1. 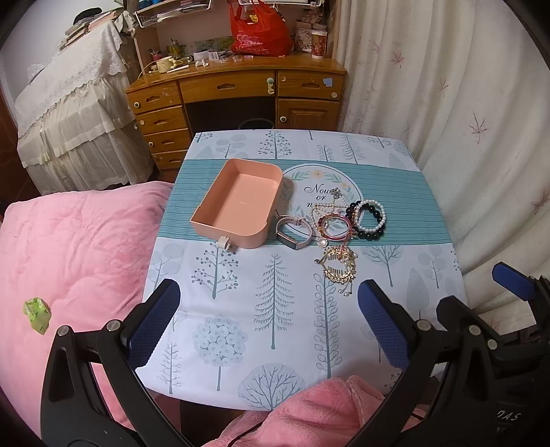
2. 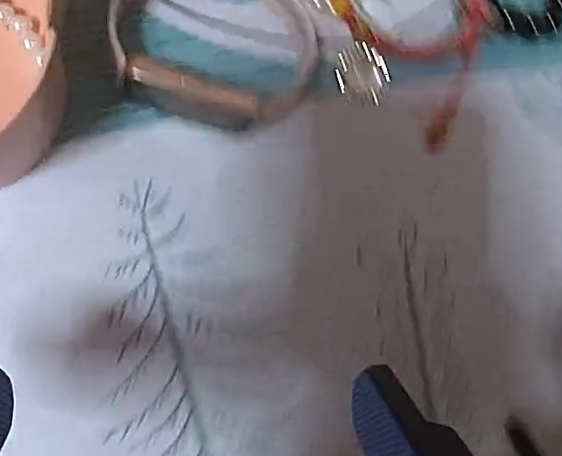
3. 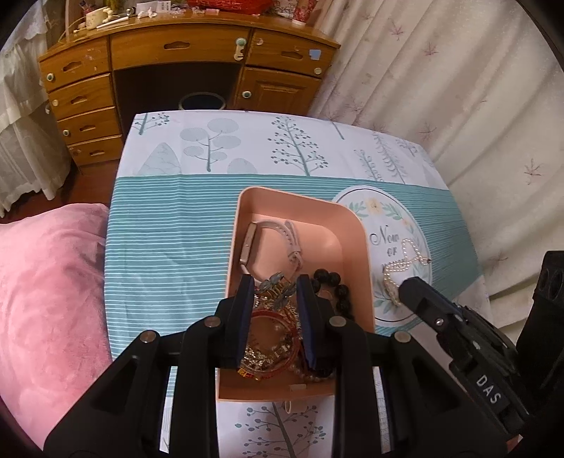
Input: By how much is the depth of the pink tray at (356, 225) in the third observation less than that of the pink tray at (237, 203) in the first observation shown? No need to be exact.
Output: 218 mm
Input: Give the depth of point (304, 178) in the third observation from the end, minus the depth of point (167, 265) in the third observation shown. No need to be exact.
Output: 291 mm
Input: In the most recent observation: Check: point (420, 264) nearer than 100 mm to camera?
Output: no
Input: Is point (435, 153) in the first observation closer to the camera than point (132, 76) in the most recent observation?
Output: yes
